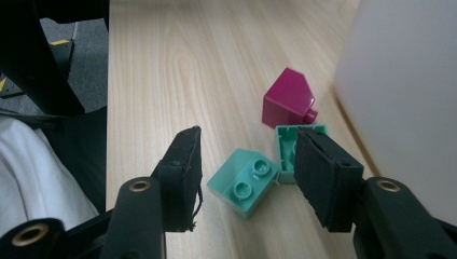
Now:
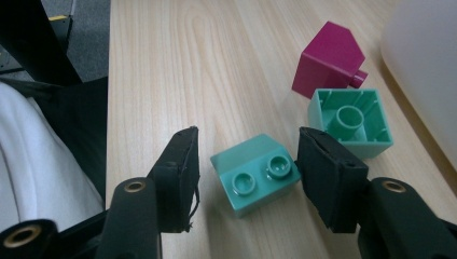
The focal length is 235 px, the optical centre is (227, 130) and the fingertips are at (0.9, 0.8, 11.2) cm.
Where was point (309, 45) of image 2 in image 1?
[270, 89]
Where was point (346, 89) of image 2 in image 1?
[301, 125]
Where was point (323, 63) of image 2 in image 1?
[281, 104]
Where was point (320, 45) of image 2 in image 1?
[279, 89]
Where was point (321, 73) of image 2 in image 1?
[282, 111]
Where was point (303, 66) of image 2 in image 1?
[266, 106]
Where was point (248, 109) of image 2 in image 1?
[225, 141]
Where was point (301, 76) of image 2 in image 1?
[266, 113]
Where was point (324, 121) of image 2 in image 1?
[287, 151]
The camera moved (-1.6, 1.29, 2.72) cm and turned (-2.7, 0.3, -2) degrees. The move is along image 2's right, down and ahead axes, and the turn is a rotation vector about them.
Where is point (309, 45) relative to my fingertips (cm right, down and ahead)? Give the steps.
In image 1: (270, 89)
Lens distortion: small
Without the rotation = (270, 89) rotated by (2.7, -0.3, 2) degrees = (271, 79)
Disparity in x = 271 − 309 = -38 px
Pixels from centre = 271 − 227 = 44 px
Depth = (focal length × move right − pixels from centre × move ahead) / disparity = (235 × (-1.6) − 44 × 2.72) / (-38) = (-376 − 119.68) / (-38) = -495.68 / (-38) = 13.0 cm
Right of the camera = (x − centre x) × depth / focal length = (309 − 227) × 13.0 / 235 = 4.5 cm
Down from the camera = (y − centre y) × depth / focal length = (45 − 130) × 13.0 / 235 = -4.7 cm
Offset = (right, down, depth) − fingertips = (4.5, -4.7, 13.0) − (0.9, 0.8, 11.2) = (3.6, -5.5, 1.8) cm
Would the fingertips close on that exact spot? no
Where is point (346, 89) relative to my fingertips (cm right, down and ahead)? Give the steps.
In image 1: (301, 125)
Lens distortion: small
Without the rotation = (301, 125) rotated by (2.7, -0.3, 2) degrees = (300, 116)
Disparity in x = 300 − 346 = -46 px
Pixels from centre = 300 − 227 = 73 px
Depth = (focal length × move right − pixels from centre × move ahead) / disparity = (235 × (-1.6) − 73 × 2.72) / (-46) = (-376 − 198.56) / (-46) = -574.56 / (-46) = 12.5 cm
Right of the camera = (x − centre x) × depth / focal length = (346 − 227) × 12.5 / 235 = 6.3 cm
Down from the camera = (y − centre y) × depth / focal length = (89 − 130) × 12.5 / 235 = -2.2 cm
Offset = (right, down, depth) − fingertips = (6.3, -2.2, 12.5) − (0.9, 0.8, 11.2) = (5.4, -3.0, 1.3) cm
Would the fingertips close on that exact spot? no
